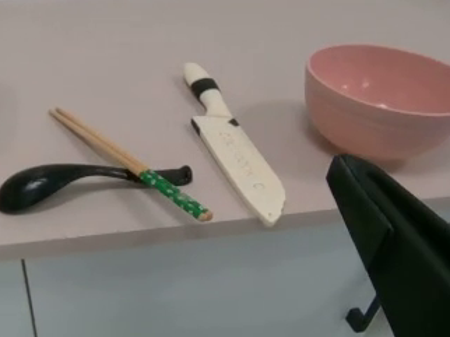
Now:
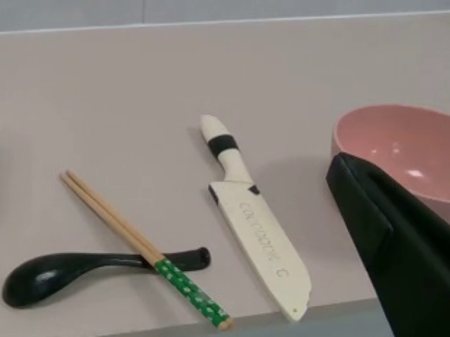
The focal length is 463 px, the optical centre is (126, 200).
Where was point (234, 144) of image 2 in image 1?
[214, 86]
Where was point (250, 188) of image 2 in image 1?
[230, 120]
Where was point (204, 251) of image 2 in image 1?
[187, 168]
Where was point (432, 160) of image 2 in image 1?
[400, 93]
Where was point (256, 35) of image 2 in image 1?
[238, 4]
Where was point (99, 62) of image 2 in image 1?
[88, 22]
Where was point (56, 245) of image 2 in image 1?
[46, 165]
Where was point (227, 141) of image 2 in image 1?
[208, 84]
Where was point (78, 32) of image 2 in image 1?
out of view
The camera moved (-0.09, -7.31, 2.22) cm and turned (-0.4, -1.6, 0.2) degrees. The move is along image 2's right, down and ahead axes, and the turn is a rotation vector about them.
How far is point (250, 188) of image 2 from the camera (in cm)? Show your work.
Same point in image 1: (230, 120)
Lens distortion: small
Corrected for the turn = (230, 120) rotated by (0.4, 1.6, -0.2) degrees = (244, 116)
Disparity in y = 116 - 188 = -72 px
Pixels from centre = 116 - 200 = -84 px
Depth = (focal length * move down - pixels from centre * move ahead) / disparity = (463 * (-7.31) - (-84) * 2.22) / (-72) = (-3384.53 - (-186.48)) / (-72) = -3198.05 / (-72) = 44.4 cm
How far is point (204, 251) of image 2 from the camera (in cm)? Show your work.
Same point in image 1: (187, 168)
Lens distortion: small
Corrected for the turn = (187, 168) rotated by (0.4, 1.6, -0.2) degrees = (200, 164)
Disparity in y = 164 - 251 = -87 px
Pixels from centre = 164 - 200 = -36 px
Depth = (focal length * move down - pixels from centre * move ahead) / disparity = (463 * (-7.31) - (-36) * 2.22) / (-87) = (-3384.53 - (-79.92)) / (-87) = -3304.61 / (-87) = 38.0 cm
